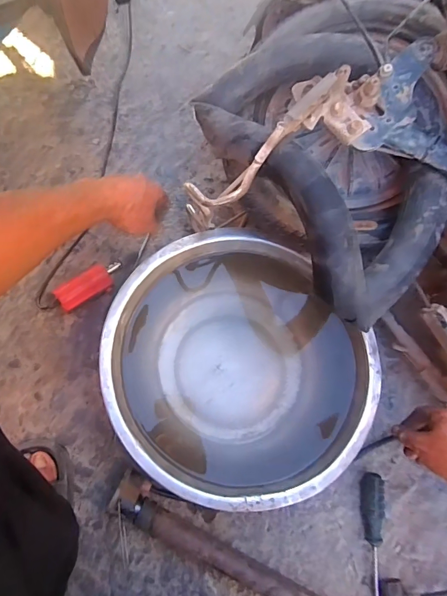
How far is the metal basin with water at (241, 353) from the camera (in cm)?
58.3
